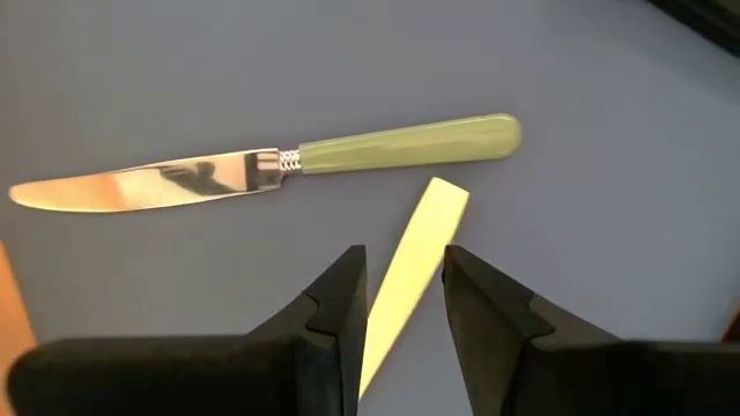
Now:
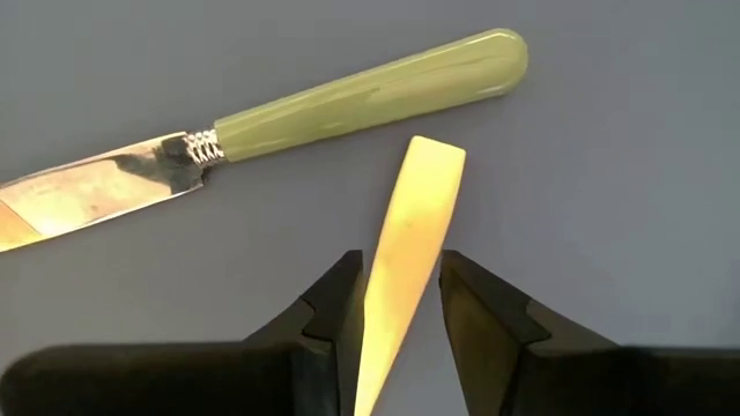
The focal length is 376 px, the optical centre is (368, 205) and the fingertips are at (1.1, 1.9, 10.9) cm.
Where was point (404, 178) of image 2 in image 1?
[422, 206]
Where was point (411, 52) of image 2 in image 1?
[438, 120]
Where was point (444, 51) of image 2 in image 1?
[460, 123]
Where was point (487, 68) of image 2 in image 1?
[491, 138]
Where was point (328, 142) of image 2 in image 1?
[373, 172]
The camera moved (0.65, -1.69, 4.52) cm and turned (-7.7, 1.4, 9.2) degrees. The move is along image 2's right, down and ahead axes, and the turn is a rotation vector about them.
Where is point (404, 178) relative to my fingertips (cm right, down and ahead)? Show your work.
In image 1: (422, 206)
Lens distortion: small
Without the rotation = (422, 206) rotated by (7.7, -1.4, -9.2) degrees = (409, 147)
Parallax in y = 147 − 178 = -31 px
Pixels from centre = 147 − 205 = -58 px
Depth = (focal length × move down − pixels from centre × move ahead) / parallax = (376 × (-1.69) − (-58) × 4.52) / (-31) = (-635.44 − (-262.16)) / (-31) = -373.28 / (-31) = 12.0 cm
Right of the camera = (x − centre x) × depth / focal length = (404 − 368) × 12.0 / 376 = 1.1 cm
Down from the camera = (y − centre y) × depth / focal length = (178 − 205) × 12.0 / 376 = -0.9 cm
Offset = (right, down, depth) − fingertips = (1.1, -0.9, 12.0) − (1.1, 1.9, 10.9) = (0.0, -2.8, 1.1) cm
Between the fingers? no
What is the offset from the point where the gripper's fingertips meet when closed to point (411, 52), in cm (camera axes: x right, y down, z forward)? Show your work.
In image 1: (438, 120)
Lens distortion: small
Without the rotation = (438, 120) rotated by (7.7, -1.4, -9.2) degrees = (412, 56)
Parallax in y = 56 − 52 = 4 px, too small to triangulate
Depth by eye ≈ 11.7 cm
Right of the camera = (x − centre x) × depth / focal length = (411 − 368) × 11.7 / 376 = 1.3 cm
Down from the camera = (y − centre y) × depth / focal length = (52 − 205) × 11.7 / 376 = -4.8 cm
Offset = (right, down, depth) − fingertips = (1.3, -4.8, 11.7) − (1.1, 1.9, 10.9) = (0.2, -6.7, 0.8) cm
Between the fingers? no
